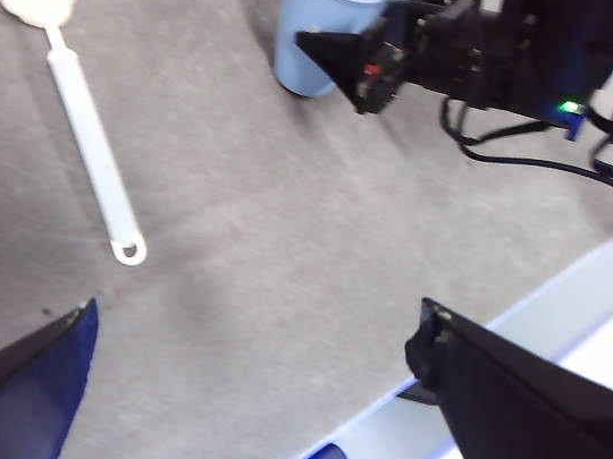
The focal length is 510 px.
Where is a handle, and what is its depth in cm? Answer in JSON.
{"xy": [119, 219], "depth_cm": 34.7}
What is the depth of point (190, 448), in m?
0.311
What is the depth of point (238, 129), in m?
0.423
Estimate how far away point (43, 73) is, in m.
0.388
